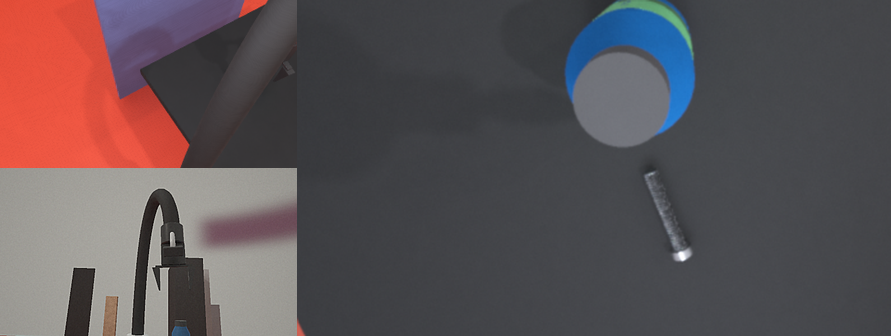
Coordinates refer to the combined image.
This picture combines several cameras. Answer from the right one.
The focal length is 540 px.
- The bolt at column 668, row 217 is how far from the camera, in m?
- 0.282 meters
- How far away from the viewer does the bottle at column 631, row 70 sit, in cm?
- 16.3 centimeters
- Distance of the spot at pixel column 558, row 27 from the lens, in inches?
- 10.3 inches
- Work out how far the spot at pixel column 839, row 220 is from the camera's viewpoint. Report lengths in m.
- 0.278 meters
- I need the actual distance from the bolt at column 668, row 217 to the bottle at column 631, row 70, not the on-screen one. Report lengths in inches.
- 5.3 inches
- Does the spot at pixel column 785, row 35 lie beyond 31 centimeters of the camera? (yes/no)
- no
